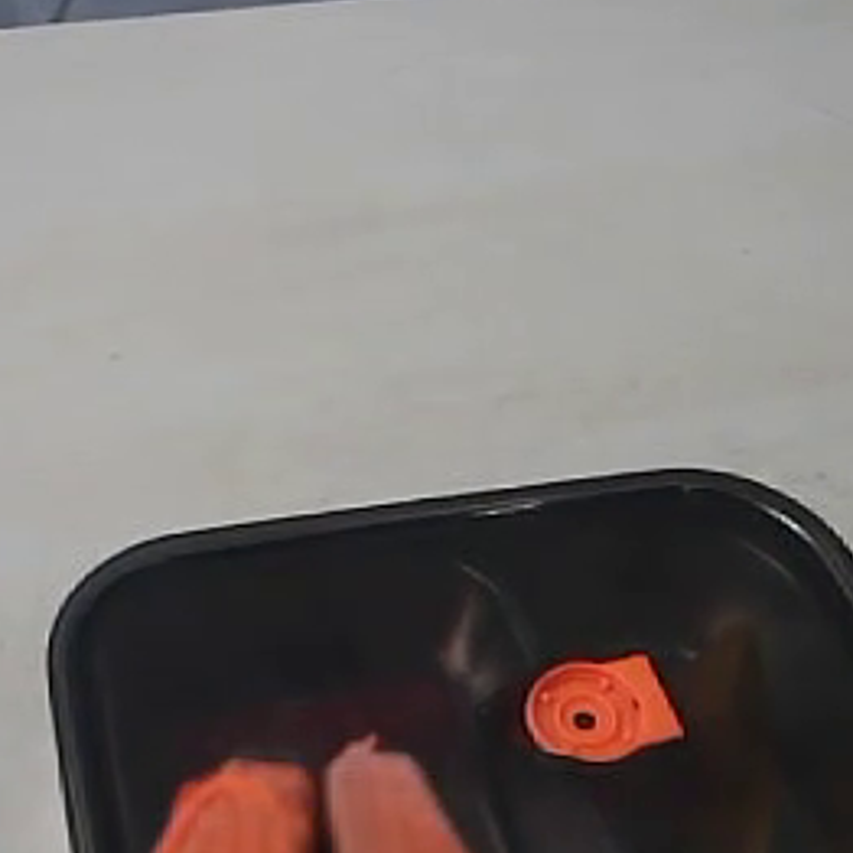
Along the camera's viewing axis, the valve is 16.0 inches out.
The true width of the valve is 1.4 inches.
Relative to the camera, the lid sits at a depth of 17.7 inches.
